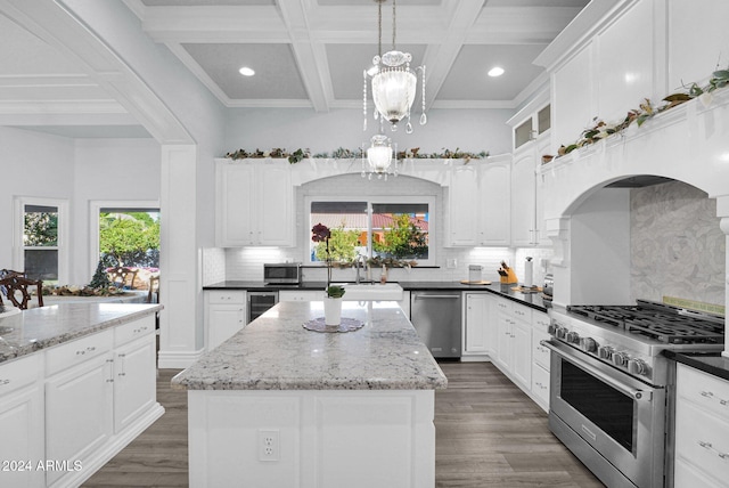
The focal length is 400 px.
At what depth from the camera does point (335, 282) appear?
17.8 feet

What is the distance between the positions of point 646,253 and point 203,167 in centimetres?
445

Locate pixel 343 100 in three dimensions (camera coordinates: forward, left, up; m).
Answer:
(5.33, 0.28, 1.91)

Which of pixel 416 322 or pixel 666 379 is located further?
pixel 416 322

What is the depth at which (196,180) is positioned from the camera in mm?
4562

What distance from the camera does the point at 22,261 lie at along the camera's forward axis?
6234mm

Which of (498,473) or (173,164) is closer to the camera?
(498,473)

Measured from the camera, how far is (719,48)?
1795mm

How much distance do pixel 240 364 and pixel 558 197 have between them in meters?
2.61

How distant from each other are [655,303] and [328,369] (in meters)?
2.44

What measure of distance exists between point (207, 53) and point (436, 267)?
12.3 ft

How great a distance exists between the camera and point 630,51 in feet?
7.73

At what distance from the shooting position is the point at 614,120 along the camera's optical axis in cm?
249

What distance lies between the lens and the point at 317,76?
440 cm

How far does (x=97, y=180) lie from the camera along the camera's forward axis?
6.80m

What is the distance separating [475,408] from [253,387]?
2.60 meters

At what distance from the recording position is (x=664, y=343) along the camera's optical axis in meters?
1.95

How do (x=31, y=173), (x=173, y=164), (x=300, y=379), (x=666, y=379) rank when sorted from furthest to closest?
1. (x=31, y=173)
2. (x=173, y=164)
3. (x=666, y=379)
4. (x=300, y=379)

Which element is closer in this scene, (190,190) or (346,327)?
(346,327)

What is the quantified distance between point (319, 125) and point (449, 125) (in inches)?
69.6

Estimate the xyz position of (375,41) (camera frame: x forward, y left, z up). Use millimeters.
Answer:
(3623, -98, 1831)

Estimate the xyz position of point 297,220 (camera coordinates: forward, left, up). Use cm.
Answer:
(557, 93, 33)

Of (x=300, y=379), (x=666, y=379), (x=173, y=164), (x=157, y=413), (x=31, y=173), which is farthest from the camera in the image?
(x=31, y=173)
